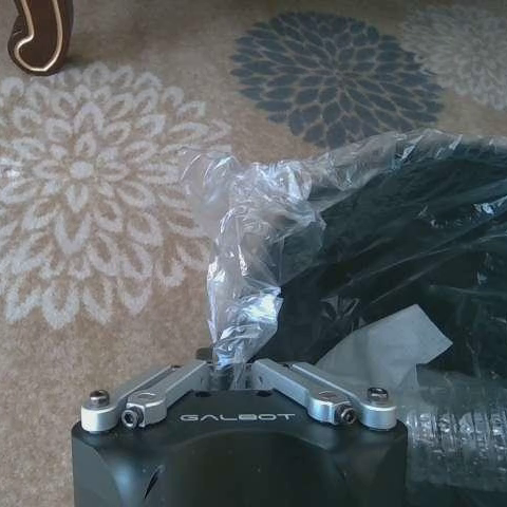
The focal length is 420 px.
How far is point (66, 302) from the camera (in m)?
0.468
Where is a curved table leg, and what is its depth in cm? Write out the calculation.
Pixel: (42, 29)
Opposite edges: (10, 37), (70, 37)
Size in the image = 70 − 10 = 60 px
Actual size ≈ 8.8 cm
Distance = focal length × actual size ÷ size in the image = 420 × 8.8 ÷ 60 = 61.6 cm
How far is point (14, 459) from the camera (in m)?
0.387
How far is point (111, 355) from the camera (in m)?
0.445
